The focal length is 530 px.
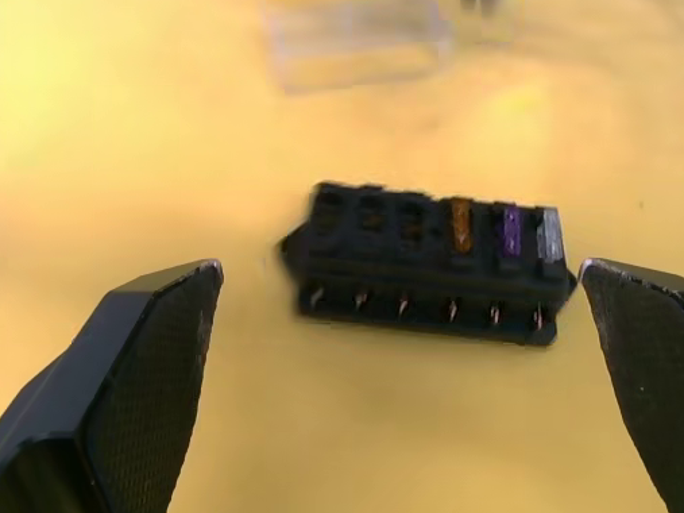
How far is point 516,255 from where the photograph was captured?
166 mm

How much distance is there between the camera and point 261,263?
19.7 centimetres

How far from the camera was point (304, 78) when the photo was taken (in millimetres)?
250

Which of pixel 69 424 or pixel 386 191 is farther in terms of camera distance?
pixel 386 191

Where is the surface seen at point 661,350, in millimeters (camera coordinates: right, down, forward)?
(47, 14, 76)

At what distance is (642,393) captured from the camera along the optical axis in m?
0.08

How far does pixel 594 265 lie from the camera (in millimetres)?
97

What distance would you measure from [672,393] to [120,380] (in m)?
0.07

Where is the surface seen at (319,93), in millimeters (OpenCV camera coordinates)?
(-11, -76, 245)

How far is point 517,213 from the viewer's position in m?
0.17

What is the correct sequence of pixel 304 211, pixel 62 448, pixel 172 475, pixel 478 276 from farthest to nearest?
1. pixel 304 211
2. pixel 478 276
3. pixel 172 475
4. pixel 62 448

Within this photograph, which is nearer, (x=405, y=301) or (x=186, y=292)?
(x=186, y=292)

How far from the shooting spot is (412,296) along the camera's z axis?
17.2cm

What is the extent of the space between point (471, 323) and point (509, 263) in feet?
0.08

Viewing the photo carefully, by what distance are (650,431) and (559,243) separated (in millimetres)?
96

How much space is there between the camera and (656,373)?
3.07 inches

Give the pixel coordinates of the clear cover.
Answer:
(356, 43)

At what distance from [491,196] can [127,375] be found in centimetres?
17.9
